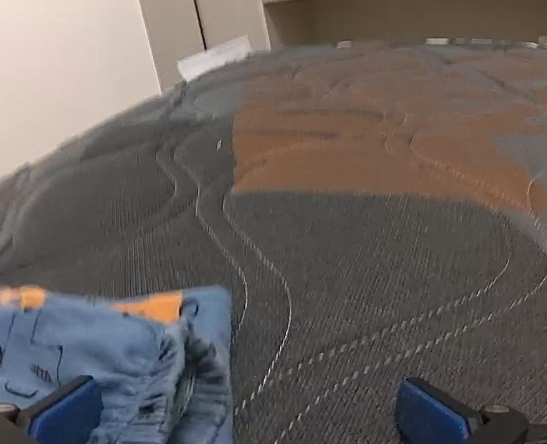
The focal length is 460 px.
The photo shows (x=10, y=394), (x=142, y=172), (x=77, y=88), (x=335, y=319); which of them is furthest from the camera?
(x=77, y=88)

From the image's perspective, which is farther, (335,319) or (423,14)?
(423,14)

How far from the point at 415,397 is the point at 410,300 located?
10.9cm

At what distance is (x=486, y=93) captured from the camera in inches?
21.60

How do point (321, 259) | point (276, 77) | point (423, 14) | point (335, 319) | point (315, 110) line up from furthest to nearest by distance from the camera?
point (423, 14)
point (276, 77)
point (315, 110)
point (321, 259)
point (335, 319)

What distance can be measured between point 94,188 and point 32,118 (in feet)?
3.996

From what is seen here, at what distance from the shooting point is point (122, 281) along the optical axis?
0.279 metres

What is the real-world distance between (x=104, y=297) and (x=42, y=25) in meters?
1.545

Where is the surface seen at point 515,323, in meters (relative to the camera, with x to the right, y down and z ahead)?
(0.113, 0.044, 0.190)

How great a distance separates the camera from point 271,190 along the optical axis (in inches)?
14.24

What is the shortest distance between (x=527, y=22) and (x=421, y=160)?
1800 mm

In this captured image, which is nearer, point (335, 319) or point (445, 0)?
point (335, 319)

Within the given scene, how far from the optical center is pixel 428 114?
0.488 m

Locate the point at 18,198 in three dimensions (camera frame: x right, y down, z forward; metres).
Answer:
(-0.289, -0.032, 0.470)

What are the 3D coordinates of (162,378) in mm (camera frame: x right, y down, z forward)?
(-38, 53, 148)

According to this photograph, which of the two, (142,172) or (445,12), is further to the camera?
(445,12)

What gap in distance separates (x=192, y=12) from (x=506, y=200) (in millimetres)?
1760

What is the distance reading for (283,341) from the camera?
20.8cm

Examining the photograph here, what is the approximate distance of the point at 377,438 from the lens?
0.150 metres

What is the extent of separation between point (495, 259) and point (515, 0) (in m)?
1.915

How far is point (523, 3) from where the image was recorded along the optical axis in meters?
1.605

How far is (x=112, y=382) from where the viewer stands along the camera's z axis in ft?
0.493

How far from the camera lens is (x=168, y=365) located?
15.2 cm
